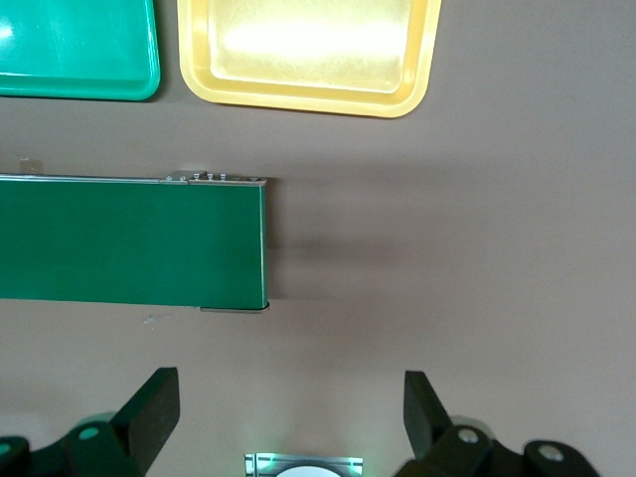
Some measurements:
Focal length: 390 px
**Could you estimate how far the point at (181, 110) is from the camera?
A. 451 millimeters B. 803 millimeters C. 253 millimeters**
A.

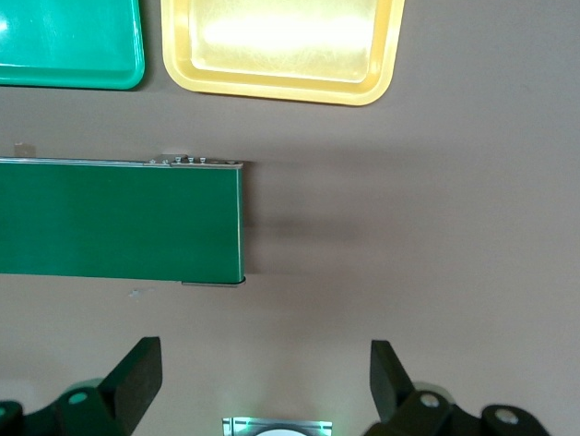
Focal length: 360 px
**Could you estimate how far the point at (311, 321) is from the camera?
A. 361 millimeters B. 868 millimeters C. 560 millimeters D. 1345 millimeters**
C.

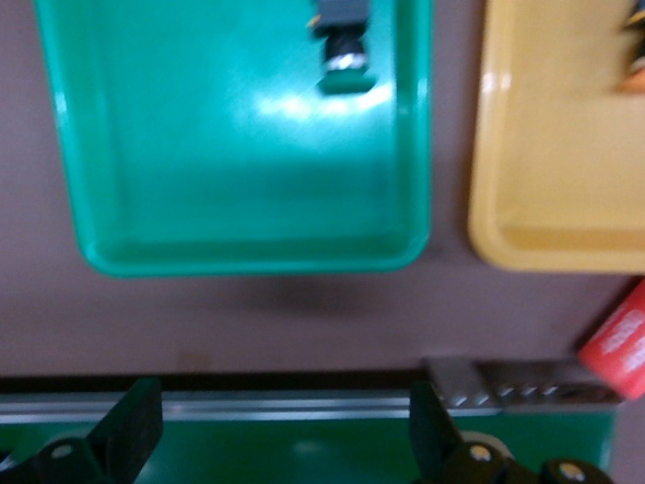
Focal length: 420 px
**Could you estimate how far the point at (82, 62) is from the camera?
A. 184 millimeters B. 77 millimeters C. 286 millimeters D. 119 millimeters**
C.

